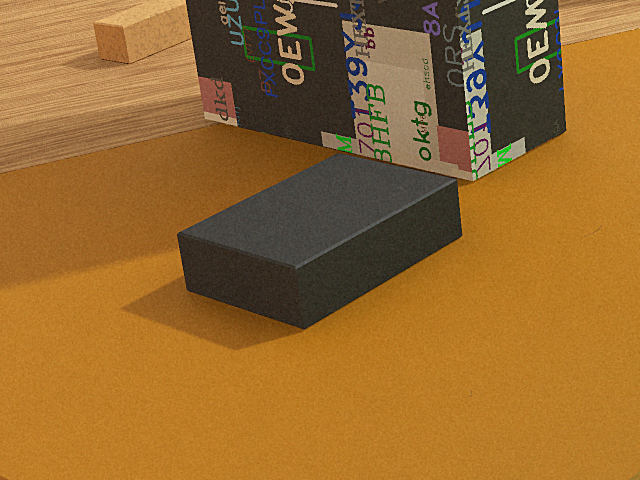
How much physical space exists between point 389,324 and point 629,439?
0.353ft

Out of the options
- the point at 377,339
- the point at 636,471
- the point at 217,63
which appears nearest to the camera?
the point at 636,471

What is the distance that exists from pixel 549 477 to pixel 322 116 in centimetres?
28.1

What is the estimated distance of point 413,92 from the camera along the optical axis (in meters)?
0.625

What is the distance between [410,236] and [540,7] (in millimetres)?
133

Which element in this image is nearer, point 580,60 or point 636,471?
point 636,471

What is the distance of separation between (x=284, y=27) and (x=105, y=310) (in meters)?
0.172

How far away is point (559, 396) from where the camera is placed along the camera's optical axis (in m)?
0.462

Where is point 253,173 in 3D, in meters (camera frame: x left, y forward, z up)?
(0.028, 0.661, 0.028)

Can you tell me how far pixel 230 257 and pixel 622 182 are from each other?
166mm

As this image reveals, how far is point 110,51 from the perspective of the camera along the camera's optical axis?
0.837 meters

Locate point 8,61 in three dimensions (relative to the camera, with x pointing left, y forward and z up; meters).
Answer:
(0.174, 0.866, 0.100)

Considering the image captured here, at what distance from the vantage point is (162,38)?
84.4 cm

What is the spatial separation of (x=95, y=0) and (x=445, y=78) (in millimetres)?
414

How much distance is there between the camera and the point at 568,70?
2.404ft

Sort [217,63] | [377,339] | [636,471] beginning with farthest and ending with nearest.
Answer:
[217,63] > [377,339] > [636,471]

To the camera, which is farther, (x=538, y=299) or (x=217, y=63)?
(x=217, y=63)

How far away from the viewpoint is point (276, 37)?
2.207 ft

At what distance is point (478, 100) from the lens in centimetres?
61.2

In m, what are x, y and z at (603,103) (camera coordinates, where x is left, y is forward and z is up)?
(-0.125, 0.686, 0.060)

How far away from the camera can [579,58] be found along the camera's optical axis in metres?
0.747

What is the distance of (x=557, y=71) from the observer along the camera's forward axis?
0.645 m
